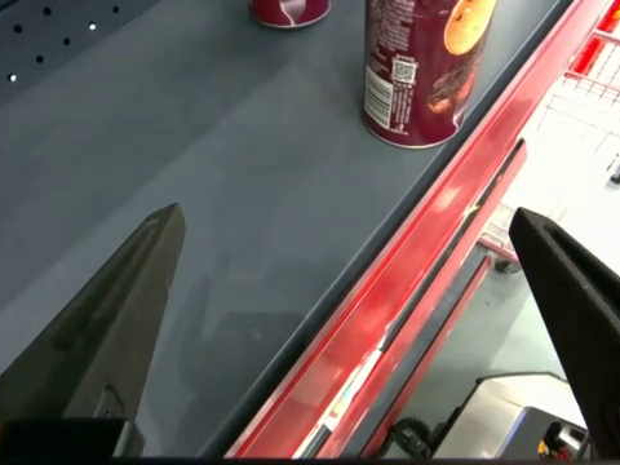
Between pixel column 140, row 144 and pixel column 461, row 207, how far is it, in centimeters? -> 21.1 centimeters
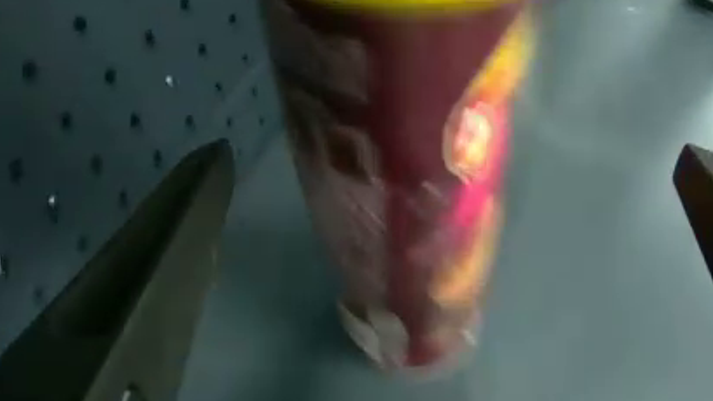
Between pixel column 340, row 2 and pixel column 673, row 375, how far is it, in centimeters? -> 22.2 centimeters
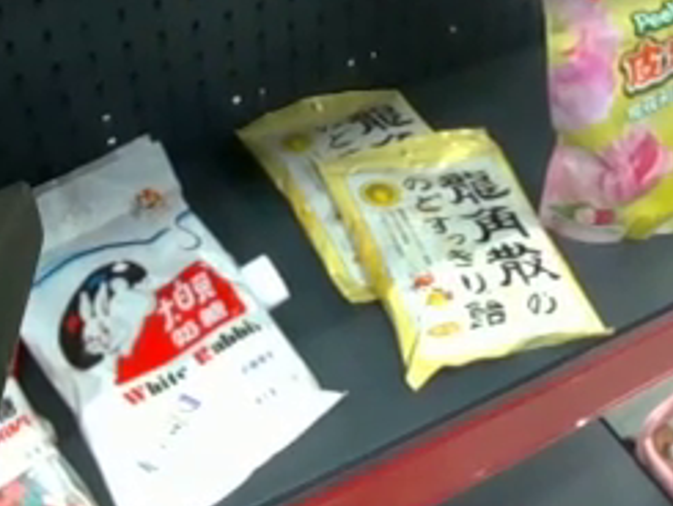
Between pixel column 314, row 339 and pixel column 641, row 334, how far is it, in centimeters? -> 20.6 centimeters
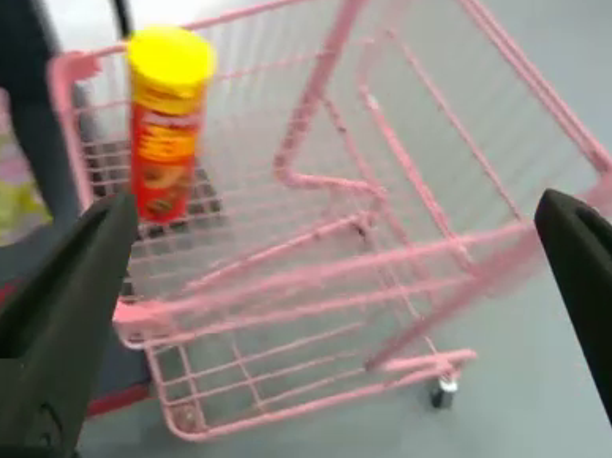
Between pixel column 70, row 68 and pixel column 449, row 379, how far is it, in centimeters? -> 93.2 centimeters
